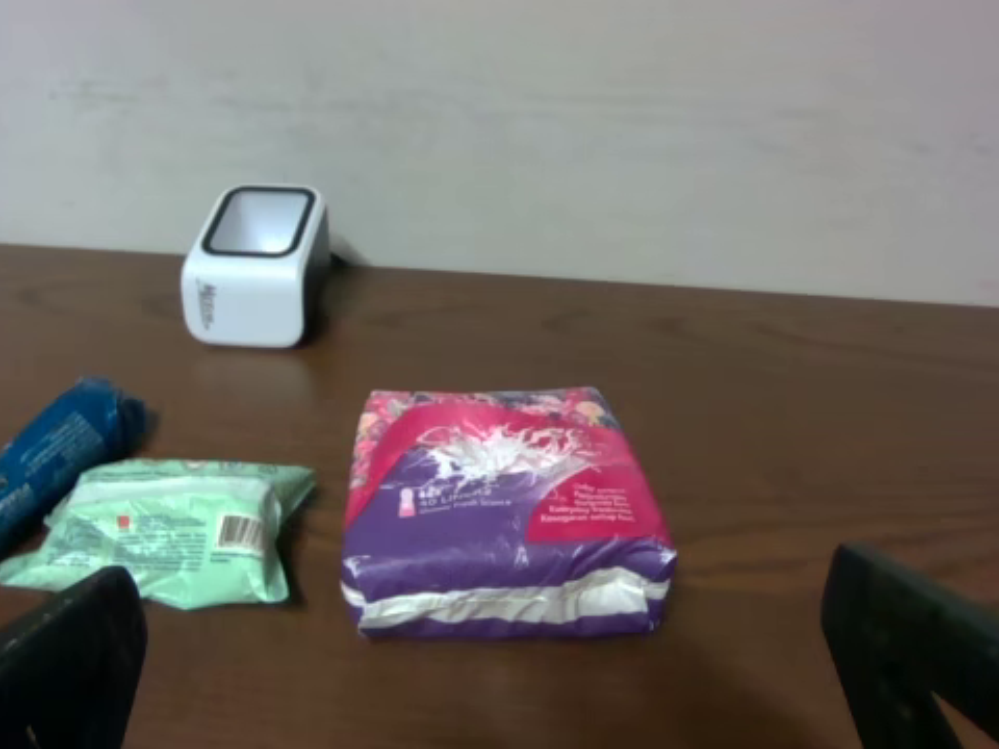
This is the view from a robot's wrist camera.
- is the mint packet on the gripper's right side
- no
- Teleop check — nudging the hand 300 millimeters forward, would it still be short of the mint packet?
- no
